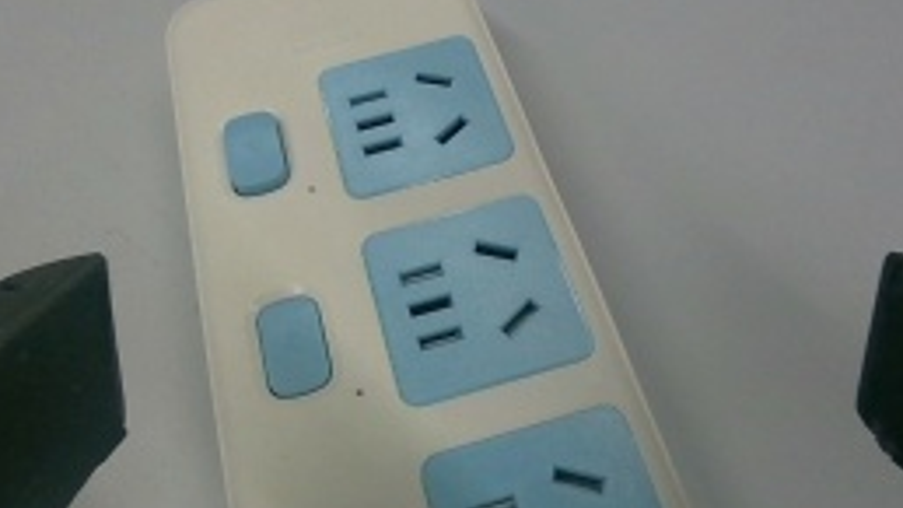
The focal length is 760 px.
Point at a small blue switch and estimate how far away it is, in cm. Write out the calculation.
Location: (253, 134)
Edge pixels: (230, 159), (284, 148)
Apparent span = √((284 − 230)² + (159 − 148)²) = 55 px
Real span ≈ 1.1 cm
Depth = focal length × real span ÷ apparent span = 760 × 1.1 ÷ 55 = 15.2 cm
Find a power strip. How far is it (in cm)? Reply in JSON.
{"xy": [460, 506], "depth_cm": 11.8}
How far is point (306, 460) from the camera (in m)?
0.12
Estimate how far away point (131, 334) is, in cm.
16.9
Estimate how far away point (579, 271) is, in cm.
13.6
